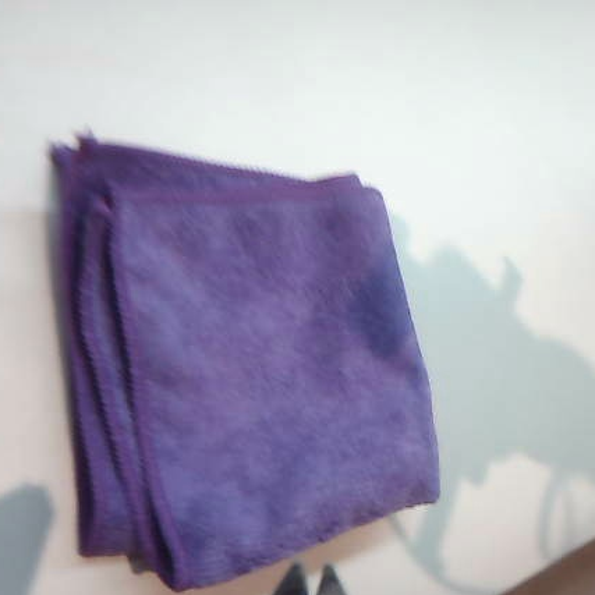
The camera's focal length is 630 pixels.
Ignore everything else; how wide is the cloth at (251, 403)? ~14.5 cm
